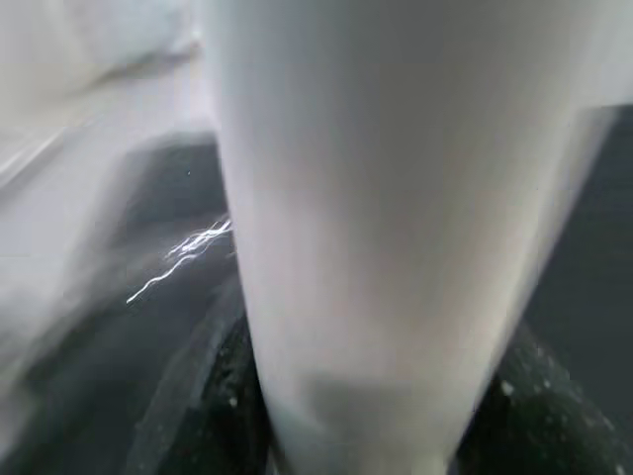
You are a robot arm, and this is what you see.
the spot at pixel 374,111 z-depth (cm) = 4.5
the spot at pixel 421,150 depth (cm) = 4.7
depth at the spot at pixel 453,444 (cm) = 6.2
straight-line distance the spot at pixel 182,272 to the spot at pixel 268,19 (cm) = 20.4
viewer distance to the spot at pixel 103,240 (cm) = 26.6
the spot at pixel 182,272-the spot at pixel 268,19 closer to camera = spot at pixel 268,19
estimated depth of the spot at pixel 448,59 (cm) = 4.2
